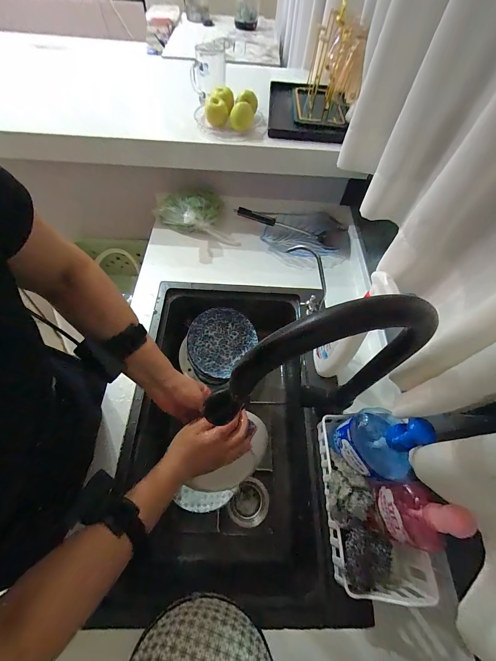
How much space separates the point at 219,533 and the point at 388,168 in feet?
2.842

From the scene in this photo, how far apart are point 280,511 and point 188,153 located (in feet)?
3.110

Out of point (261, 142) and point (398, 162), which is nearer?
point (398, 162)

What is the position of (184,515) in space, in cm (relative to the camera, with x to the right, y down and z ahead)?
(-16.2, 46.8, 67.6)

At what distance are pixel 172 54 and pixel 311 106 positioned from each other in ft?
3.694

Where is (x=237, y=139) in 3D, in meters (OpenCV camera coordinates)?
(-0.026, -0.492, 0.688)

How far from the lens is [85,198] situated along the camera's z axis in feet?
2.982

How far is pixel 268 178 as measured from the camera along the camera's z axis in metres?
0.779

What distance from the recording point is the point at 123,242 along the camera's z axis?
3.305 feet

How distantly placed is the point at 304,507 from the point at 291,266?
636 millimetres

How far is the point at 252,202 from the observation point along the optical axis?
0.889 meters

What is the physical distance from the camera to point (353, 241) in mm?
813

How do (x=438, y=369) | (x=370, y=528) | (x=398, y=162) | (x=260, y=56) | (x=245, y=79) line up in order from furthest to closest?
(x=260, y=56), (x=245, y=79), (x=398, y=162), (x=370, y=528), (x=438, y=369)

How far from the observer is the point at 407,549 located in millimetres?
436

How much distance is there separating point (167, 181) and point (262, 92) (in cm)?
44.7

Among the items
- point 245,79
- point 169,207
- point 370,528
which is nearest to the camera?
point 370,528

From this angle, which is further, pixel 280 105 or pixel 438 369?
pixel 280 105

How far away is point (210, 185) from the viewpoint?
800 mm

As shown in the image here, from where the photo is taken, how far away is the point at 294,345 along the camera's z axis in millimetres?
219

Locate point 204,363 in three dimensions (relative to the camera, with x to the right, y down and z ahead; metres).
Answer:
(-0.106, 0.080, 0.642)

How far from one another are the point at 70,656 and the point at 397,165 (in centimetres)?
112.8

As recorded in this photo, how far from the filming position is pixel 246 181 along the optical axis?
2.645ft
